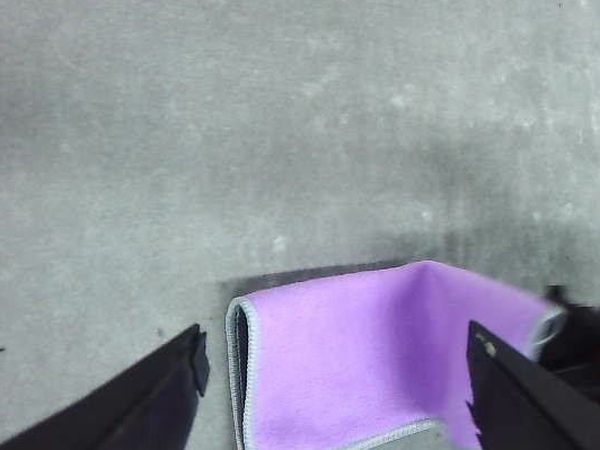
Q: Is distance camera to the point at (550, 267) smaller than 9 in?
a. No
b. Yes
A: a
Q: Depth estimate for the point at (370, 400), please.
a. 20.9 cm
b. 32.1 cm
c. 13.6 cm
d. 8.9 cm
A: b
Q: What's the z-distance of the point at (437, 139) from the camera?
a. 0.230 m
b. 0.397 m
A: b
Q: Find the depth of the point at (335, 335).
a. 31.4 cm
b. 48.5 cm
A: a
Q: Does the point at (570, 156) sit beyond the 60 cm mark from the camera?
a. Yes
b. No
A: b
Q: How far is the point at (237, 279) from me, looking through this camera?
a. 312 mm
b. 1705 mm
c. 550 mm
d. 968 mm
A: a
